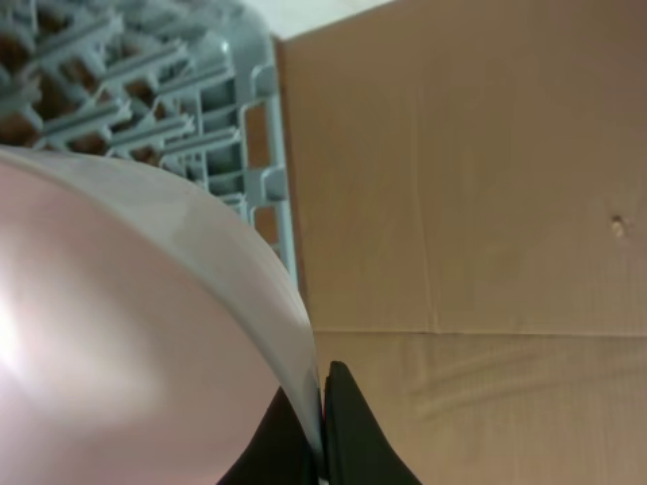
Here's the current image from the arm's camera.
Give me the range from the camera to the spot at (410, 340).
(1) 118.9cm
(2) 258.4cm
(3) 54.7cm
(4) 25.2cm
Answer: 3
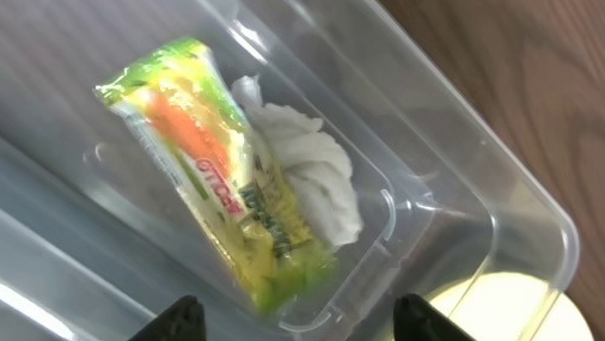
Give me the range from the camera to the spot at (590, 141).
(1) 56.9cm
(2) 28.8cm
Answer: 2
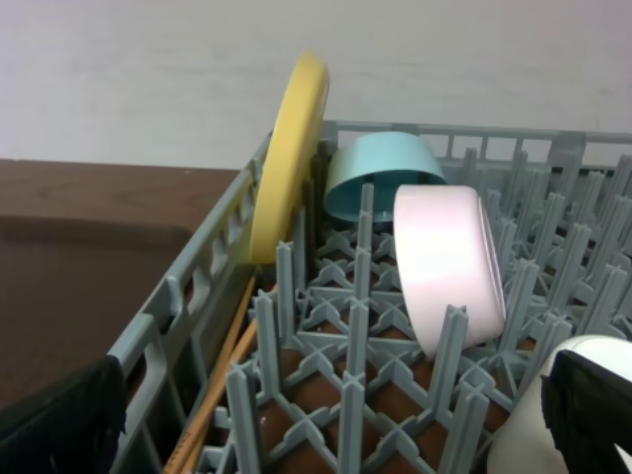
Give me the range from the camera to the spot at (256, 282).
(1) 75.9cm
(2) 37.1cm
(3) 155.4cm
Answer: 2
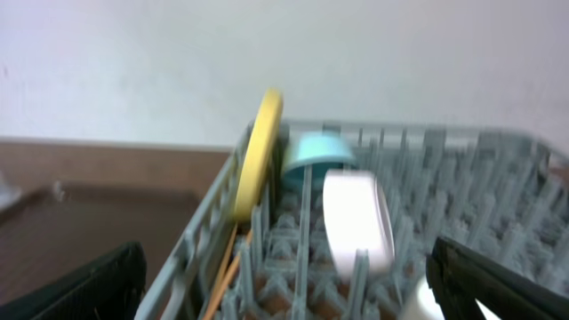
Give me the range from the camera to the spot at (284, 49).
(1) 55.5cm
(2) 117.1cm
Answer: 1
